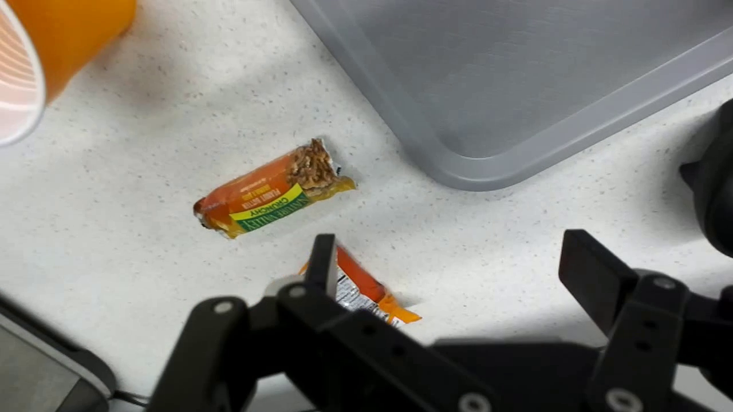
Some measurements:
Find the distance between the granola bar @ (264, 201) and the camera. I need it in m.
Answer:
Maybe 0.32 meters.
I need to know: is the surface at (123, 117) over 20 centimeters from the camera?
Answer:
yes
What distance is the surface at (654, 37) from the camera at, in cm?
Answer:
26 centimeters, roughly.
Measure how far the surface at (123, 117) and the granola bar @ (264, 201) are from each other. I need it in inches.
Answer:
roughly 5 inches
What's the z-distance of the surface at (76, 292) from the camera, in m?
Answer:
Estimated at 0.43 meters.
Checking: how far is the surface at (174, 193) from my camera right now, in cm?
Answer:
About 35 centimeters.
